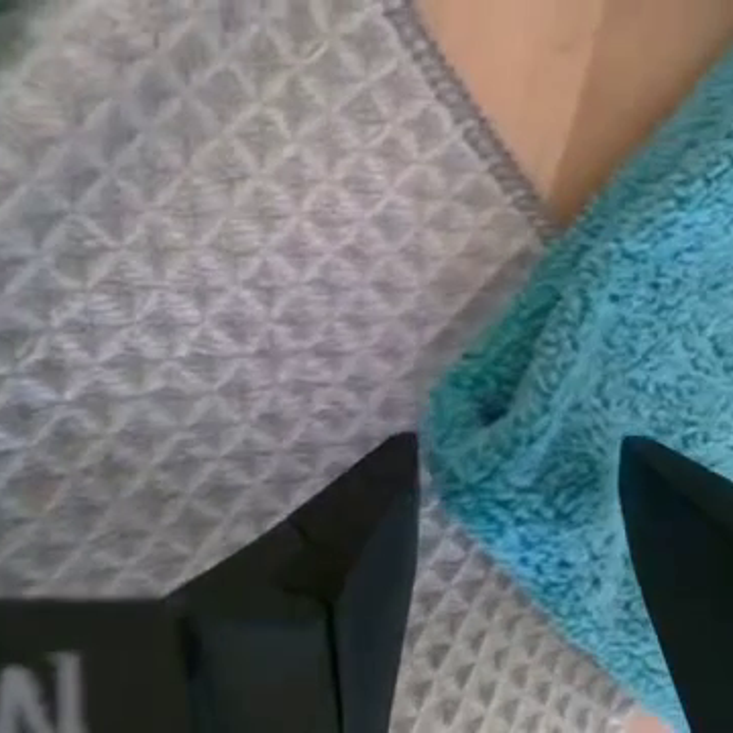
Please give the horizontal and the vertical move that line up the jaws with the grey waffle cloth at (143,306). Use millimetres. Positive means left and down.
(+50, -33)

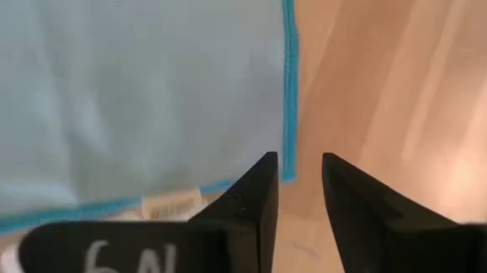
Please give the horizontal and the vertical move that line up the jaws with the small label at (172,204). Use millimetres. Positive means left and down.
(+55, +24)

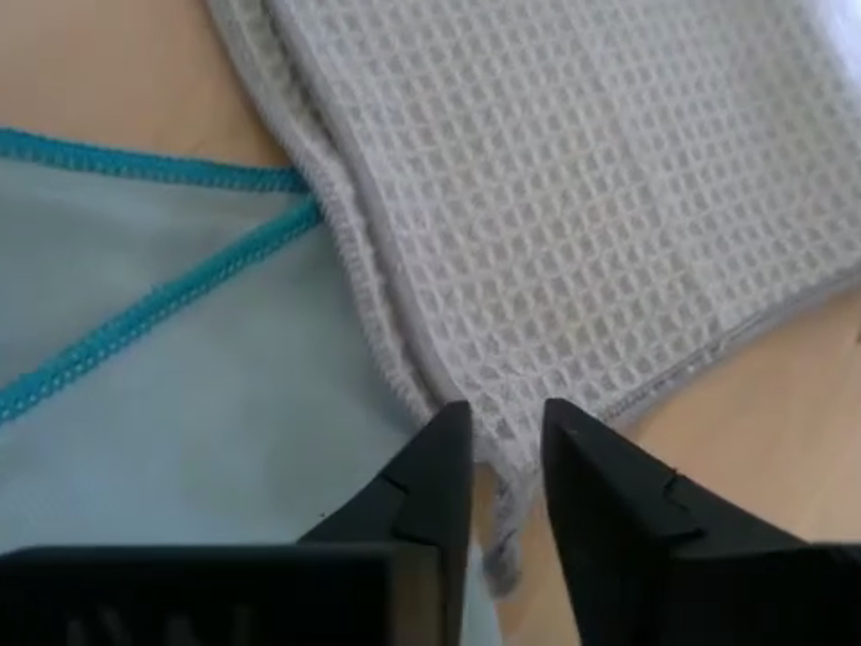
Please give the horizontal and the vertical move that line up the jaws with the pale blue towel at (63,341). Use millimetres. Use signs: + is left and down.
(+95, -9)

